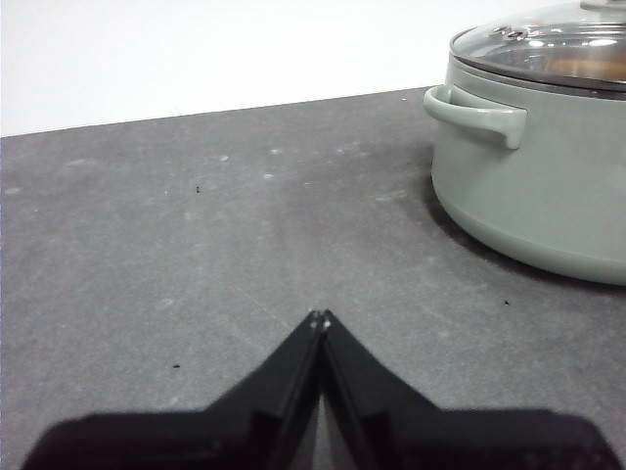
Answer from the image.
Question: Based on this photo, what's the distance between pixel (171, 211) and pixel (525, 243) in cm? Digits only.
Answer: 31.8

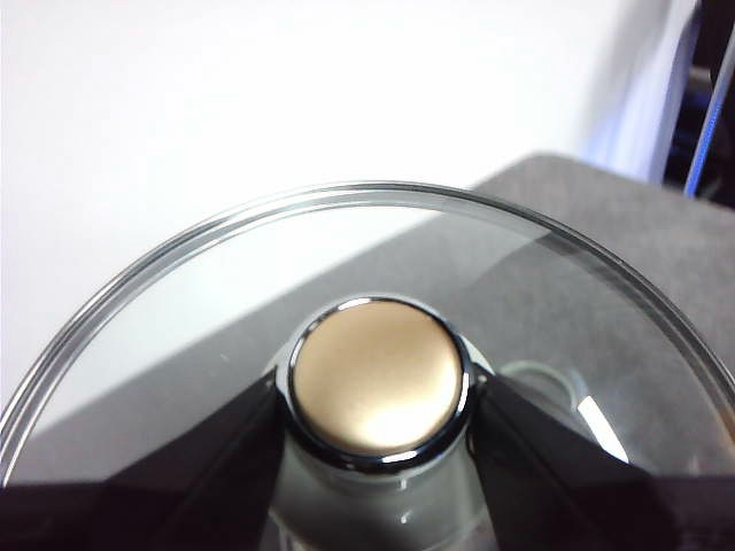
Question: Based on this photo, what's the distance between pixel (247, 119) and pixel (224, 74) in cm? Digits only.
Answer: 5.9

